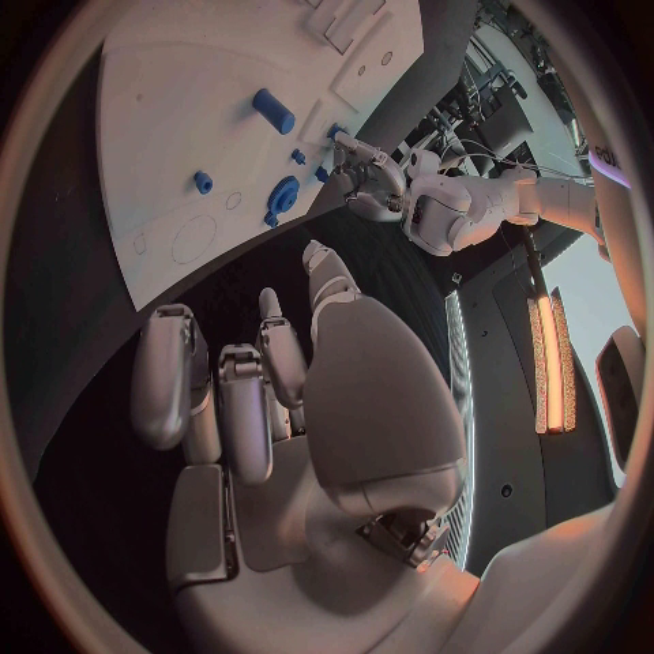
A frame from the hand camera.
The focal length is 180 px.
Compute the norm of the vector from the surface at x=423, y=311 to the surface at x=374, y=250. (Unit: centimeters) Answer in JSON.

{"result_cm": 74.1}

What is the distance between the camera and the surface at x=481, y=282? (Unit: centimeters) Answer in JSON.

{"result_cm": 194.0}

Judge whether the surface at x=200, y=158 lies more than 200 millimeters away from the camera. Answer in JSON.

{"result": false}

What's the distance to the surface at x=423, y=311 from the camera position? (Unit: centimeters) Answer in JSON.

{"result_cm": 164.4}

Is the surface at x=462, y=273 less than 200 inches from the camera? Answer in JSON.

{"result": true}

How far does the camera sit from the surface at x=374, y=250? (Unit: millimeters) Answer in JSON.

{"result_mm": 1363}

